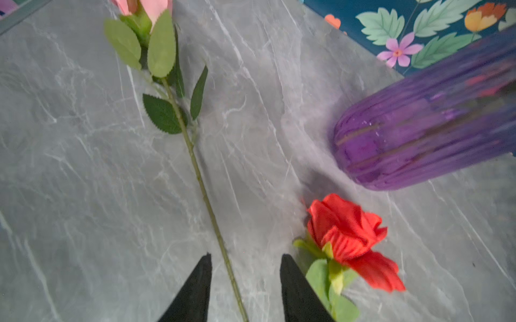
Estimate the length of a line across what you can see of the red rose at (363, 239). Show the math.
Physical size ≈ 5.3 cm
Edges: (345, 265), (380, 217)
Size in pixels = √((380 − 345)² + (265 − 217)²) = 59 px
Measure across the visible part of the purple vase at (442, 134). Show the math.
Physical size ≈ 8.6 cm
Edges: (418, 73), (456, 169)
Size in pixels = √((456 − 418)² + (169 − 73)²) = 103 px
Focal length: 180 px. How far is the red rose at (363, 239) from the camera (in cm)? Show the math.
Depth = focal length × physical size ÷ size in pixels = 180 × 5.3 ÷ 59 = 16.2 cm
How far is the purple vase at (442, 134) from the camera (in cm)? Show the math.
Depth = focal length × physical size ÷ size in pixels = 180 × 8.6 ÷ 103 = 15.0 cm
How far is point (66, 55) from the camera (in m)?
0.17
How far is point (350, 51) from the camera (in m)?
0.30
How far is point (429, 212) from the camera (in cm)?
25.2
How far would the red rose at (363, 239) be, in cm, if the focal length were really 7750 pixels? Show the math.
Depth = focal length × physical size ÷ size in pixels = 7750 × 5.3 ÷ 59 = 696.2 cm
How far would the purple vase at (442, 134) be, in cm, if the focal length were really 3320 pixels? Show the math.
Depth = focal length × physical size ÷ size in pixels = 3320 × 8.6 ÷ 103 = 277.2 cm
